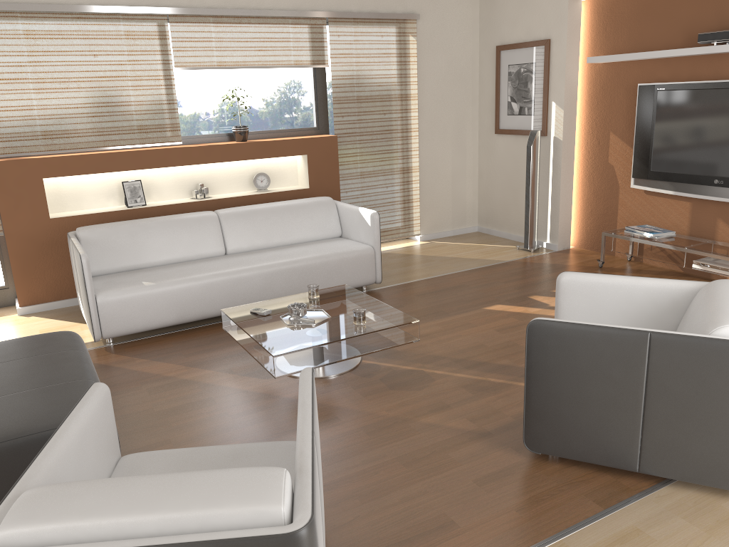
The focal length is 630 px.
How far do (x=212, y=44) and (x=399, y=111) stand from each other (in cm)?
197

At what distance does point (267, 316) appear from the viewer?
3.81m

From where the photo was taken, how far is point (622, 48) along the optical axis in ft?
18.1

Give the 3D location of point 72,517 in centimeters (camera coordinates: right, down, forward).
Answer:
(-64, 53, 138)

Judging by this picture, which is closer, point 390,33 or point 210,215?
point 210,215

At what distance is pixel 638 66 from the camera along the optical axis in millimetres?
5409

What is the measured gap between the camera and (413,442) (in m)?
2.93

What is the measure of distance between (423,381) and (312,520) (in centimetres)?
218

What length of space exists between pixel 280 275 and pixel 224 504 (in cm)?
338

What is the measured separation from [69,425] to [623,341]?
1.96m

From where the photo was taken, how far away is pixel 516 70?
20.7ft

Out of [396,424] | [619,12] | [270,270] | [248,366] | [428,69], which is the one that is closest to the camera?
[396,424]

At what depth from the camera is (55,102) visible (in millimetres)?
4884

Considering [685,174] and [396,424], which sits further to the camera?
[685,174]

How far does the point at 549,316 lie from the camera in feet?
14.6

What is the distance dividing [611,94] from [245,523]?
541 cm

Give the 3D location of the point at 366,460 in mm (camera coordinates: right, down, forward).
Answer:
(11, 830, 2806)

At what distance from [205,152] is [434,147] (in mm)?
2496

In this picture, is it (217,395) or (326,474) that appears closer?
(326,474)

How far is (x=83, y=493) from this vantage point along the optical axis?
1.46 m

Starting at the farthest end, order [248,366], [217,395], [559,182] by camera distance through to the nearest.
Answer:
1. [559,182]
2. [248,366]
3. [217,395]

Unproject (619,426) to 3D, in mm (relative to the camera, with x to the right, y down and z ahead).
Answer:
(1017, 610, 2522)

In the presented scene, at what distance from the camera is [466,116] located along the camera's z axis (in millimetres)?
6853
